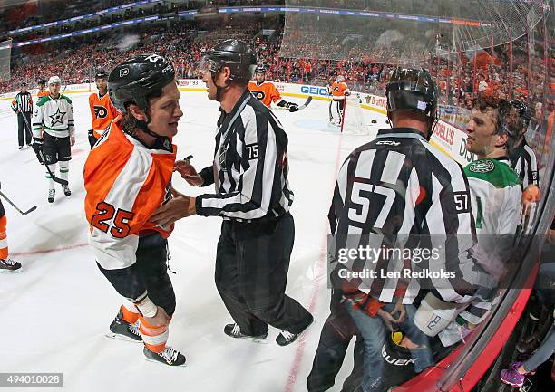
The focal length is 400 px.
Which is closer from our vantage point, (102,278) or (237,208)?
(237,208)

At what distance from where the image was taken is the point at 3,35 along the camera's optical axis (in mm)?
2795

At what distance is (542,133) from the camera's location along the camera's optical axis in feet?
2.37

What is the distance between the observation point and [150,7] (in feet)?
5.85

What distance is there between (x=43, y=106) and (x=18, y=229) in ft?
2.57

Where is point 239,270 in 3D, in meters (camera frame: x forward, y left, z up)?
(1.23, 0.12, -0.23)

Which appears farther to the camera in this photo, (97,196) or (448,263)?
(97,196)

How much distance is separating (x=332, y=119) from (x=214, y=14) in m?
0.80

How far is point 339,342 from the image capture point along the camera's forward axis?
3.34ft

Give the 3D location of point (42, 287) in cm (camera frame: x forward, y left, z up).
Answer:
(179, 106, -41)

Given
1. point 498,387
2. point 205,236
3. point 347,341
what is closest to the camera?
point 347,341

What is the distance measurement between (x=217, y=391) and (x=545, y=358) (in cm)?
103

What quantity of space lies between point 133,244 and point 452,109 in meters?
0.89

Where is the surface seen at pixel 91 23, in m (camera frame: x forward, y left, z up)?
(1.95, 0.92, 0.85)

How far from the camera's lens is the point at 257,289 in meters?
1.20

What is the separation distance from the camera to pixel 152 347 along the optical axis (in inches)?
51.1

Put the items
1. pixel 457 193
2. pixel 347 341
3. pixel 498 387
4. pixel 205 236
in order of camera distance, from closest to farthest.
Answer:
pixel 457 193 < pixel 347 341 < pixel 498 387 < pixel 205 236

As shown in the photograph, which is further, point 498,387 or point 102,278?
point 102,278

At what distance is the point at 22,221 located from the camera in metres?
2.42

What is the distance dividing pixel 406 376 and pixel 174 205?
28.8 inches

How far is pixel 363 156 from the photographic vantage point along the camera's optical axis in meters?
0.78

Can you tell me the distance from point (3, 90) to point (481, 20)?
3312 millimetres

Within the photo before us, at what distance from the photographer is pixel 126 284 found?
1.18 m
